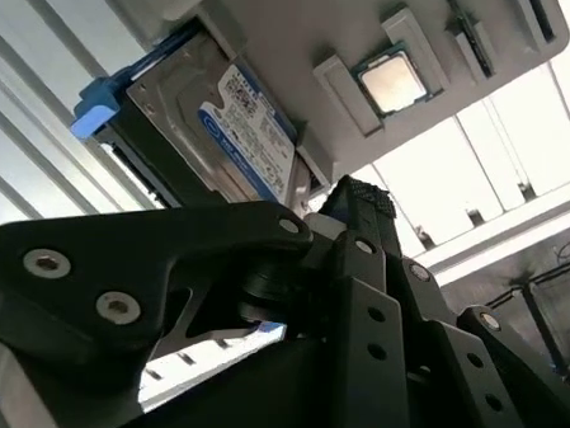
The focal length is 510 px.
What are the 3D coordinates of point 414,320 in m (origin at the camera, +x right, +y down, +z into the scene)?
(0.028, 0.023, 0.106)

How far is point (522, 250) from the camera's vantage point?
1.312 metres

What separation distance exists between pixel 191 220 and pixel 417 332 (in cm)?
5.2

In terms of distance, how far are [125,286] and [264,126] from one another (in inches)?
8.19

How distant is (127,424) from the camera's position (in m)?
0.062

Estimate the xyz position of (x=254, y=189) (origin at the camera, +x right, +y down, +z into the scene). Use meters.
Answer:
(-0.013, -0.010, 0.223)

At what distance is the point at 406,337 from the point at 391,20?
225 millimetres

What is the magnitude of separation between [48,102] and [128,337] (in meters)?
0.322

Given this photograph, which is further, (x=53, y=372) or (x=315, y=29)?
(x=315, y=29)

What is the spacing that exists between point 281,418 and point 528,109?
1.015 ft

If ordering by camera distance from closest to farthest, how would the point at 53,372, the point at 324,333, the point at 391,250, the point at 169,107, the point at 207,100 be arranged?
the point at 53,372
the point at 324,333
the point at 391,250
the point at 169,107
the point at 207,100

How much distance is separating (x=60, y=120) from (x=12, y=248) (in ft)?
1.008

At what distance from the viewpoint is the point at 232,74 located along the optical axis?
27.4 cm

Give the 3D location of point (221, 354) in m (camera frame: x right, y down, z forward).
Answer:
(-0.056, 0.126, 0.451)

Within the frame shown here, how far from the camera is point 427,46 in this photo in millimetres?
288

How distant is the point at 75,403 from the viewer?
6.9cm

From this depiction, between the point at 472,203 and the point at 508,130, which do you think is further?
the point at 472,203

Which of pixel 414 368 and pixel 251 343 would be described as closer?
pixel 414 368

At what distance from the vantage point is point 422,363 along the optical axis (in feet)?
0.319

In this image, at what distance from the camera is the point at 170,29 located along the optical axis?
0.276 m

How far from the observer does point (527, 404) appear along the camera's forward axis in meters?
0.096

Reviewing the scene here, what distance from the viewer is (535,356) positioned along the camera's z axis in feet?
0.350

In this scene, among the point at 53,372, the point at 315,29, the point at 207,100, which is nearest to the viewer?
the point at 53,372
